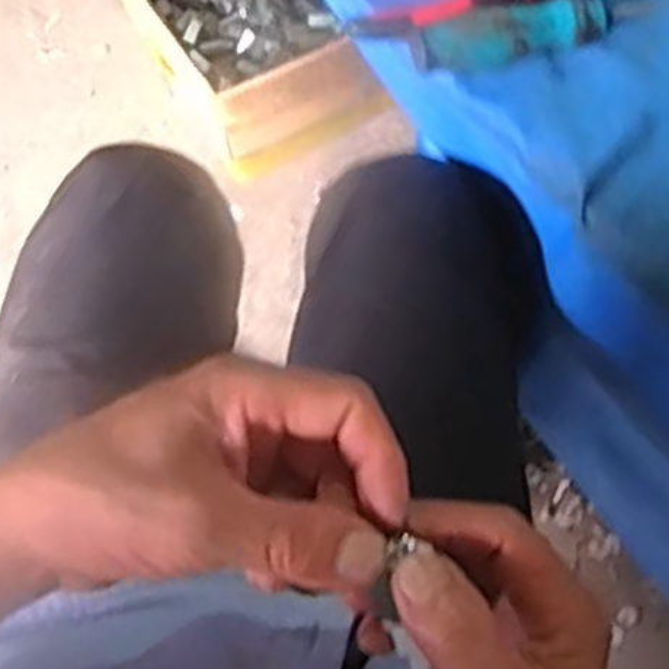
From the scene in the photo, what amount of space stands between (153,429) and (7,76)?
3.310 feet

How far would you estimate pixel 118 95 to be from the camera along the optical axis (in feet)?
4.06

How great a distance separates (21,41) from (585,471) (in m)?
0.88

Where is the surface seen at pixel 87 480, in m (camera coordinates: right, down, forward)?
(-0.079, 0.047, 0.346)

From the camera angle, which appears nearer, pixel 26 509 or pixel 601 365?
pixel 26 509

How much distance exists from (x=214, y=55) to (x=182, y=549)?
3.222 ft

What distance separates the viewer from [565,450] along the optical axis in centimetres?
75.6

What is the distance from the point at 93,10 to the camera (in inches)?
49.80

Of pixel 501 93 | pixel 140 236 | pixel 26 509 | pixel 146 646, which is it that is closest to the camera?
pixel 26 509

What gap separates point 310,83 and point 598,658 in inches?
31.89

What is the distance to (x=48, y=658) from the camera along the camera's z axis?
1.520 ft

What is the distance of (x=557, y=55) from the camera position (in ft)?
1.71

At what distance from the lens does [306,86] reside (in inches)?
42.08

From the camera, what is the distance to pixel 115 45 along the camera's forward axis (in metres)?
1.25

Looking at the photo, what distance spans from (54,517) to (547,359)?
47.2 centimetres

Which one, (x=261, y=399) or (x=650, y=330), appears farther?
(x=650, y=330)

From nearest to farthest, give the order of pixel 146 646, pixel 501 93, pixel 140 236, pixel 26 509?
pixel 26 509 < pixel 146 646 < pixel 501 93 < pixel 140 236

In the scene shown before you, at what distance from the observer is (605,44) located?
1.729 feet

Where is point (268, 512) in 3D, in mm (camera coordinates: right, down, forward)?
(-21, 57, 344)

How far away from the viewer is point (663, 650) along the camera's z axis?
1.04m

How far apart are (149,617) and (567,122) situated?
1.021 feet

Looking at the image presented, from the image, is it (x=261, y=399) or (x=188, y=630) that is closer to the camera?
(x=261, y=399)

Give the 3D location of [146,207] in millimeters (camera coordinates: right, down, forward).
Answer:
(-120, -82, 671)
